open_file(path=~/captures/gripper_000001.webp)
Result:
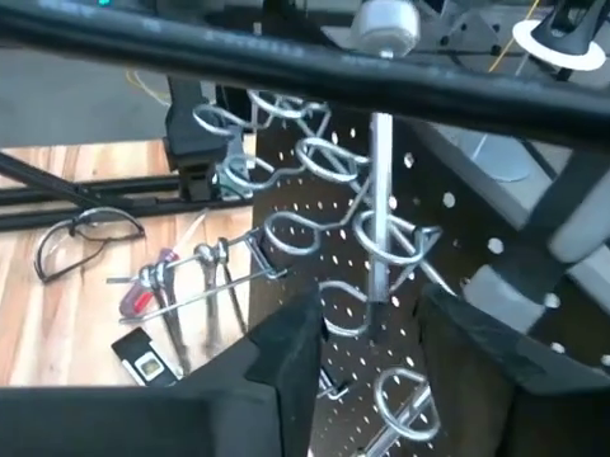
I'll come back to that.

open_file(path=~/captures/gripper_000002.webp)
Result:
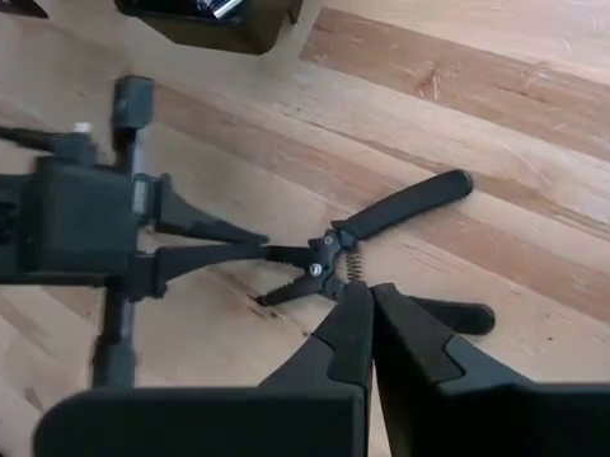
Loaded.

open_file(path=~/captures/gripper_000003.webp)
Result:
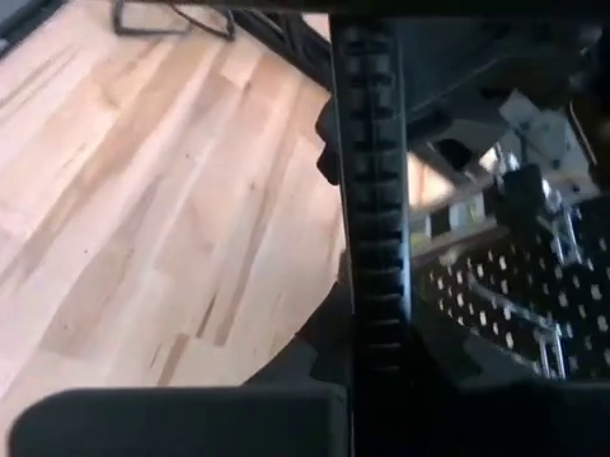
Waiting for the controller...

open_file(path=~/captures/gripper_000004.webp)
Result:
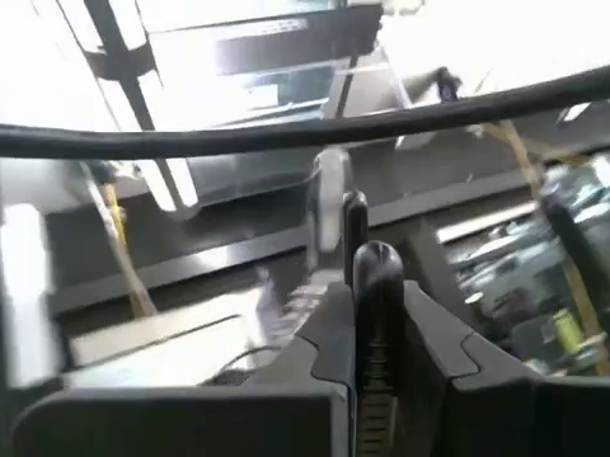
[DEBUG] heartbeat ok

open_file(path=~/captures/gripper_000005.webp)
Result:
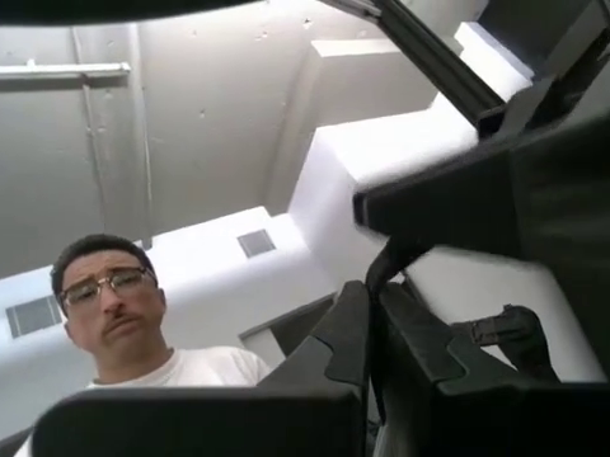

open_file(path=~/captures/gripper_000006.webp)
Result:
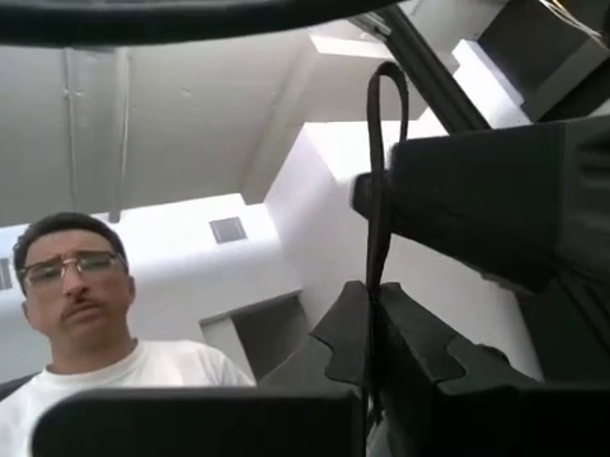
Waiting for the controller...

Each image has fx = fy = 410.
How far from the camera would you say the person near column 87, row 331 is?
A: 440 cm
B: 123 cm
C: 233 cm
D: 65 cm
D: 65 cm

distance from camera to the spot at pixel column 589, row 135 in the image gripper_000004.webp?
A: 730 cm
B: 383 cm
B: 383 cm

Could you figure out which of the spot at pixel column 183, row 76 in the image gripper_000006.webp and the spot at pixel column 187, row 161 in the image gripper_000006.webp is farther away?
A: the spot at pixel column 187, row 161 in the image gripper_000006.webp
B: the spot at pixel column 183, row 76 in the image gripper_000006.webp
A: the spot at pixel column 187, row 161 in the image gripper_000006.webp

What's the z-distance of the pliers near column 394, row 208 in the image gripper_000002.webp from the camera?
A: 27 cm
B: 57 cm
A: 27 cm

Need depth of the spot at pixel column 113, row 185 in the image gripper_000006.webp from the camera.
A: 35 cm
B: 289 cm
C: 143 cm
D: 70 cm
B: 289 cm

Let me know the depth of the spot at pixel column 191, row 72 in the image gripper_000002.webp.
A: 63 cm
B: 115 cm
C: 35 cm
C: 35 cm

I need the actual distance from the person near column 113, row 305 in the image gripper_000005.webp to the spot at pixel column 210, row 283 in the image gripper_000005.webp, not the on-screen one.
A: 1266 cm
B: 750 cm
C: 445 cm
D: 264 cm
D: 264 cm

